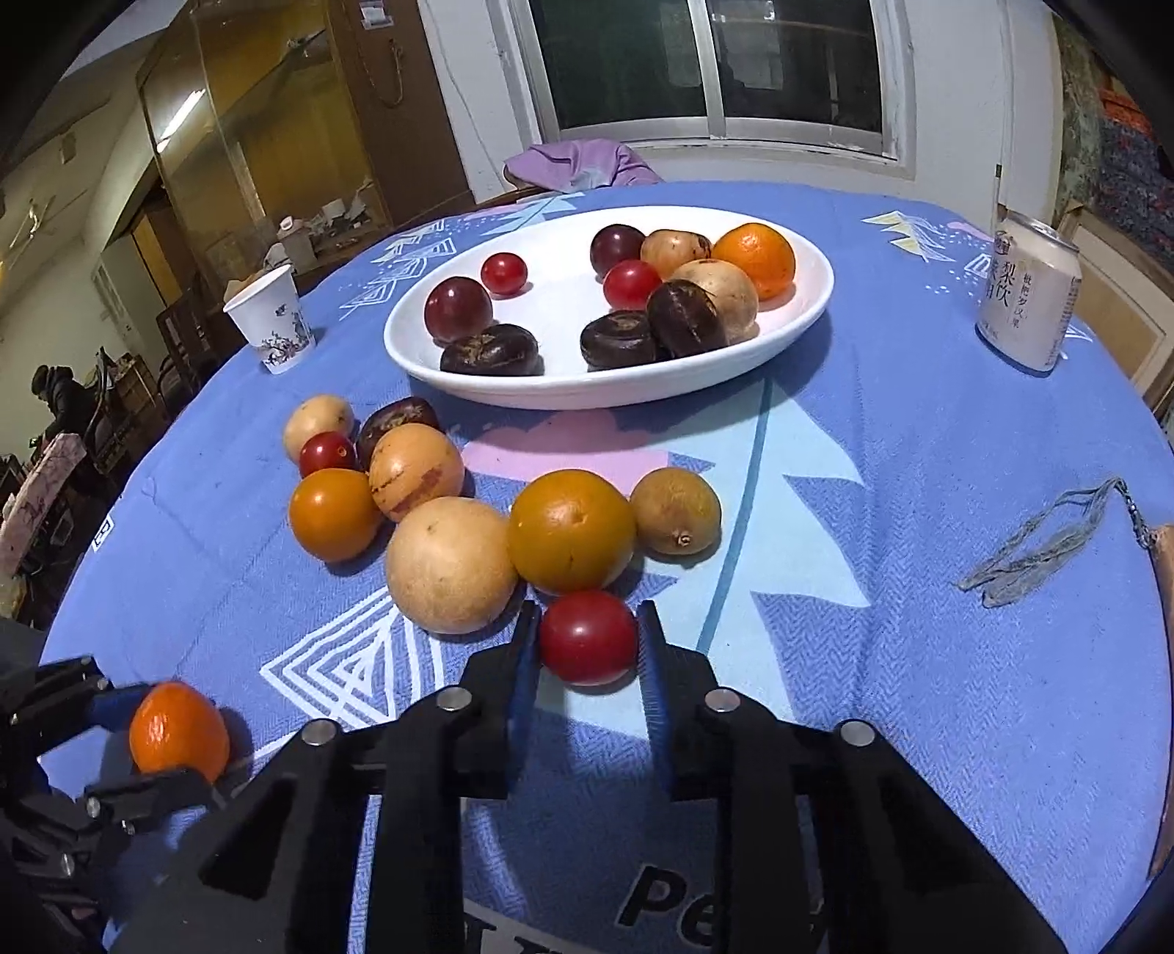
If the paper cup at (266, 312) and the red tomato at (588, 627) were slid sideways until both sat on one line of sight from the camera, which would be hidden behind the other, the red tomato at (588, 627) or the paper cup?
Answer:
the paper cup
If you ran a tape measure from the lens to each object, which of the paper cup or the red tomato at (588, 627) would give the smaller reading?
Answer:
the red tomato
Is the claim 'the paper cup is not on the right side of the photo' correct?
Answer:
yes
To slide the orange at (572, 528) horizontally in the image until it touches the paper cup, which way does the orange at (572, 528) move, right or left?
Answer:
left
